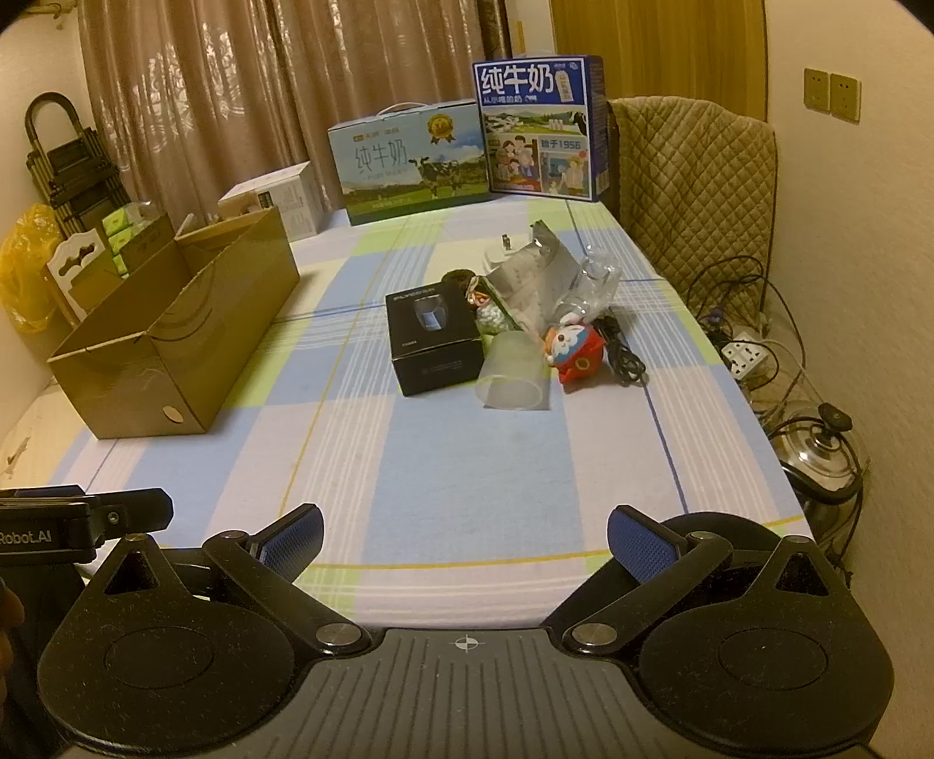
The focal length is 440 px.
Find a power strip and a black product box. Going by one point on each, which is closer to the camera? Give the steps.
Power strip: at (745, 356), depth ~ 72.2 cm
Black product box: at (435, 336), depth ~ 38.5 cm
Comparison: 38.5 < 72.2
Answer: black product box
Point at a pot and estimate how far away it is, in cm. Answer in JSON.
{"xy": [823, 460], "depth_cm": 43.5}
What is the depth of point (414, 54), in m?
1.225
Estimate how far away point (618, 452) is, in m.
0.316
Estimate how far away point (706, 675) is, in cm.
4.4
